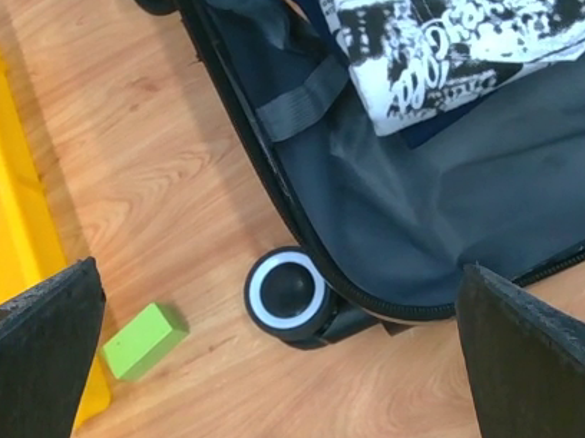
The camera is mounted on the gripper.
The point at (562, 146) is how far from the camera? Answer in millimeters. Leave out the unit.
339
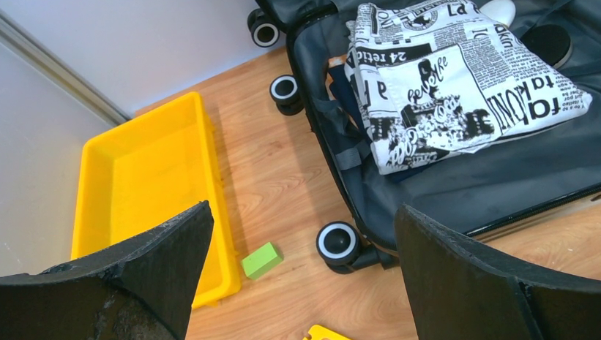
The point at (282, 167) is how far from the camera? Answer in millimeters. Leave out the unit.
514
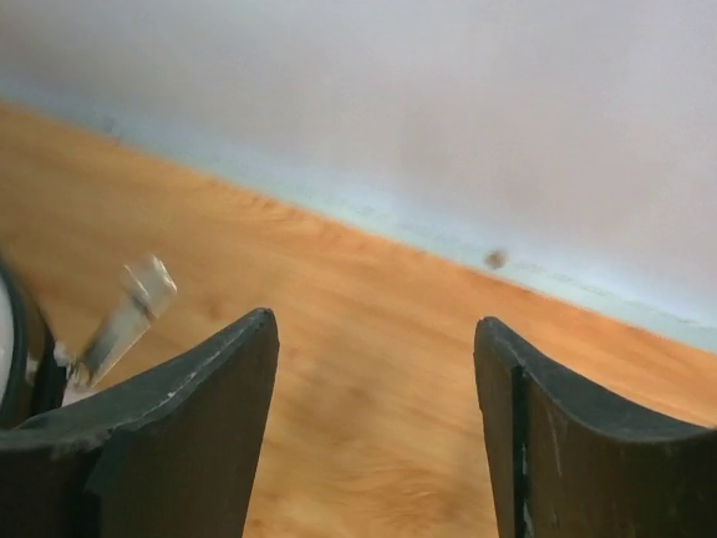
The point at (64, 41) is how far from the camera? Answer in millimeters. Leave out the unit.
373
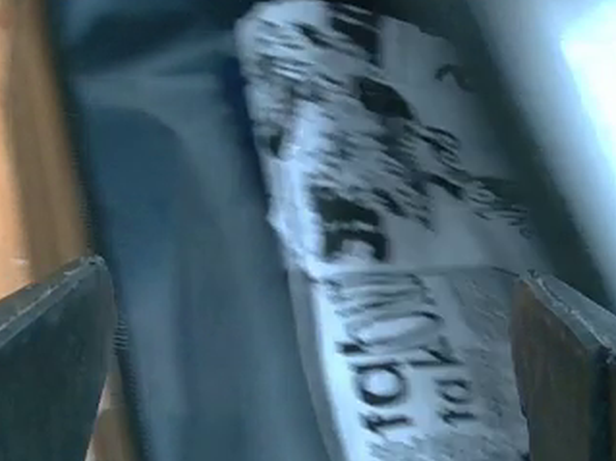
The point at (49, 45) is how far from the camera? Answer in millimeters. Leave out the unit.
300
